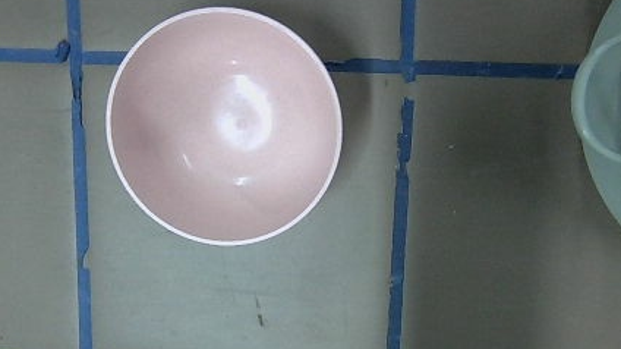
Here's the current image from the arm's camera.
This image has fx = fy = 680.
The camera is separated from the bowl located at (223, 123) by 486 millimeters.
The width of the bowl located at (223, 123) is 149 millimeters.
